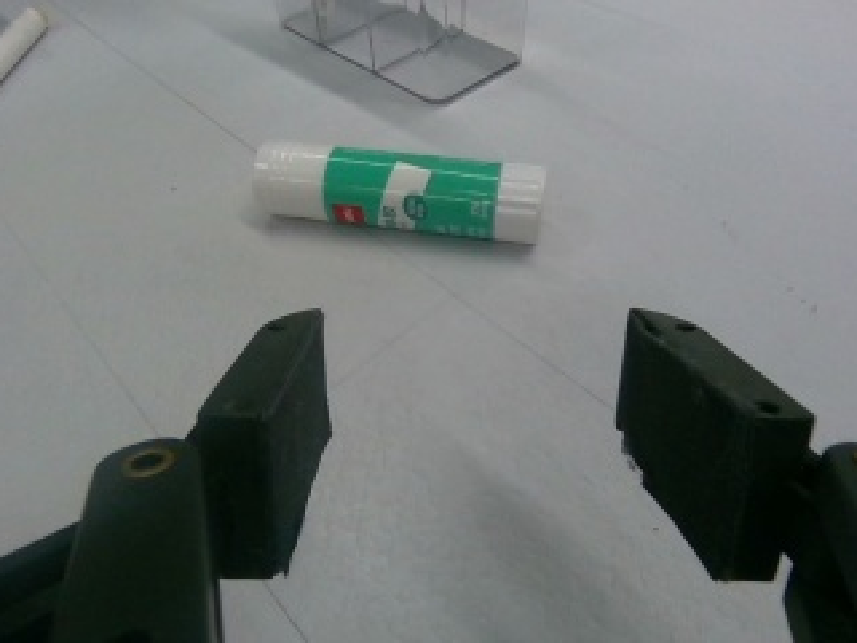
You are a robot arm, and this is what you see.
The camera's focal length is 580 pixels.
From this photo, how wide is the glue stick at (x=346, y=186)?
2 cm.
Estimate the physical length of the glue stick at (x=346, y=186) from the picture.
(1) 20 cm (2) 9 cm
(2)
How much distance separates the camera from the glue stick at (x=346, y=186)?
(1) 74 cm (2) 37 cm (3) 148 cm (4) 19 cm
(4)
